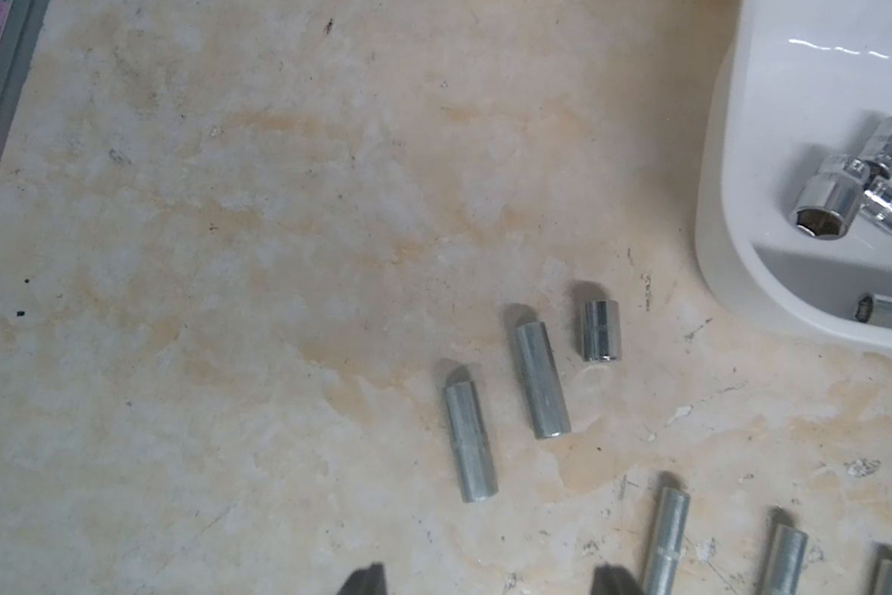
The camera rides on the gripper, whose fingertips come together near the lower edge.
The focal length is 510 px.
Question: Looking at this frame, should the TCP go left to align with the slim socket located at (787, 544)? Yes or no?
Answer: no

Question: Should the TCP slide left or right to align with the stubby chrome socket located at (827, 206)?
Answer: right

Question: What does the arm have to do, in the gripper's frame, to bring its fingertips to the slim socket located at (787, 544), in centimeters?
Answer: 12.0 cm right, 9.1 cm down and 8.5 cm forward

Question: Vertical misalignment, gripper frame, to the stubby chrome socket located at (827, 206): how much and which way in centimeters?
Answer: 2.6 cm up

